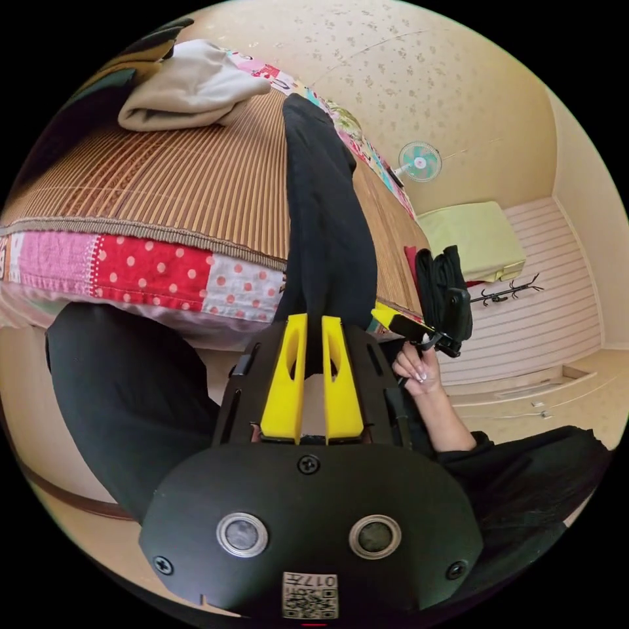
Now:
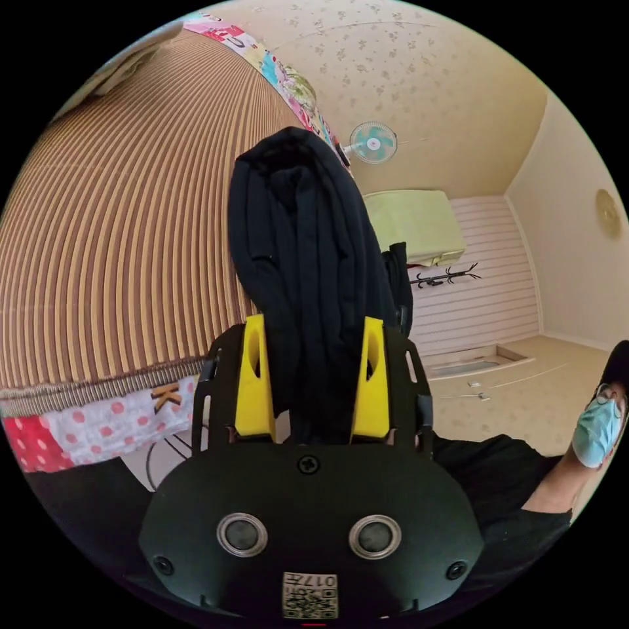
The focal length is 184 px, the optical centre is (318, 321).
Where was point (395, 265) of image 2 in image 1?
[450, 268]
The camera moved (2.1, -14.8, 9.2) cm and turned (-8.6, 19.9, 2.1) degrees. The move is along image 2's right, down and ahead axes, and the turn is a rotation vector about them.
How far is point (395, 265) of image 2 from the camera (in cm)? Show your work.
Same point in image 1: (450, 268)
Lens distortion: too large to triangulate
Depth by eye ≈ 69.0 cm
